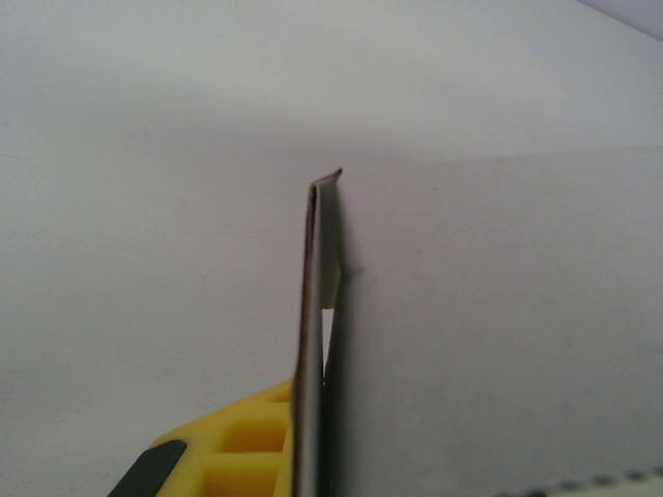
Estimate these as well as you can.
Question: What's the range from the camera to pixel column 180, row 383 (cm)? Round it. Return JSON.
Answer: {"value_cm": 18}

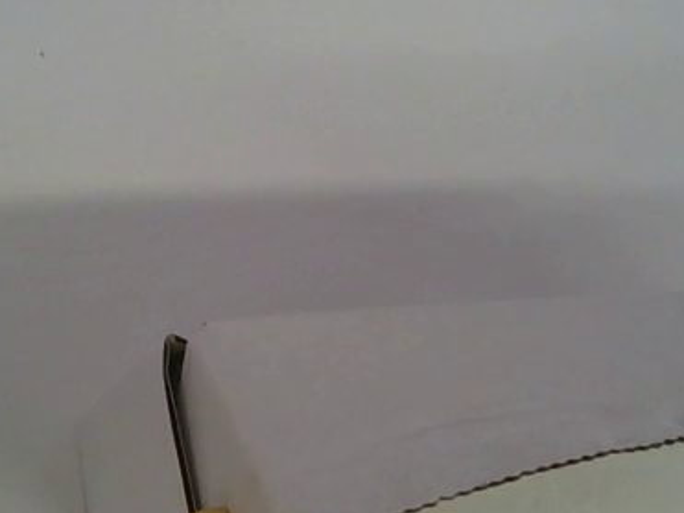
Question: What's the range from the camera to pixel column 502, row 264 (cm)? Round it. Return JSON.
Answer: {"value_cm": 25}

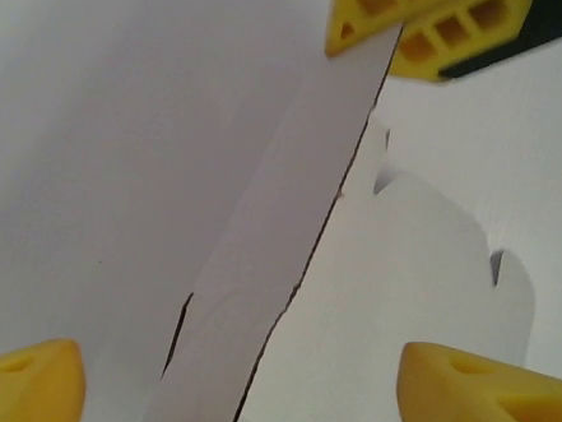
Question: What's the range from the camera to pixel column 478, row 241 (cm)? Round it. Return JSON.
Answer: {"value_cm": 35}

